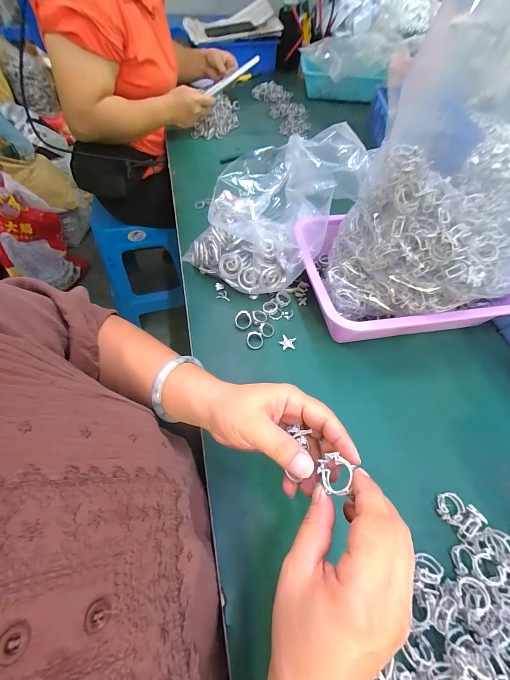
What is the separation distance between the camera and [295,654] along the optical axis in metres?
0.152

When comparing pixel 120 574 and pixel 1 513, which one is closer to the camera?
pixel 1 513

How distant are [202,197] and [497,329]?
0.570m

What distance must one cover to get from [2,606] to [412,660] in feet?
0.967

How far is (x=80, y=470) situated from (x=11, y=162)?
1558 mm

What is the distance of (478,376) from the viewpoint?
0.409 metres

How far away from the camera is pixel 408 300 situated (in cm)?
35.5

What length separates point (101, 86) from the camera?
576 millimetres

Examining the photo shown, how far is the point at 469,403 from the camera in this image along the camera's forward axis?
1.261ft

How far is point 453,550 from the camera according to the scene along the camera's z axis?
0.955ft

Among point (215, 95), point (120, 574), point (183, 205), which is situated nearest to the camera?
point (120, 574)

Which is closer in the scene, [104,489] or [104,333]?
[104,489]

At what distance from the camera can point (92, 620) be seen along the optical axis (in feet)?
0.500

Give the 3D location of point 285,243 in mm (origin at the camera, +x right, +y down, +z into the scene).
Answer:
(47, -148, 450)

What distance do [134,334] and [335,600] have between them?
0.286 m

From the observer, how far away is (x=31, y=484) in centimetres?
15.6

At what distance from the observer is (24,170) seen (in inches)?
47.84

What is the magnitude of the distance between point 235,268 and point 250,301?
0.056m

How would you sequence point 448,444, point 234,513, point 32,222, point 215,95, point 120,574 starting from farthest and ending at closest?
point 32,222
point 215,95
point 448,444
point 234,513
point 120,574

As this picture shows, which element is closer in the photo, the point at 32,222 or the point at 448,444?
the point at 448,444

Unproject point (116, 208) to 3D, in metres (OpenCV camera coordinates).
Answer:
(-0.404, -0.385, 0.860)

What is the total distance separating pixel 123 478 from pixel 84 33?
75.5cm

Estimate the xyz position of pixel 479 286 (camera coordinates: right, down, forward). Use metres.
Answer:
(0.228, -0.054, 0.298)
